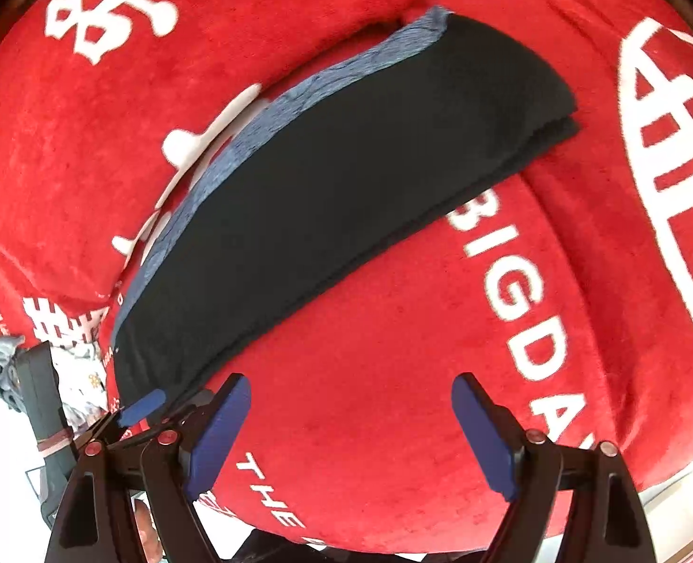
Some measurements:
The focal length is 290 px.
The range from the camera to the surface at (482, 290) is 148 mm.
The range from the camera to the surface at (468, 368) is 147 mm.
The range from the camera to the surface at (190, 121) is 211 mm.
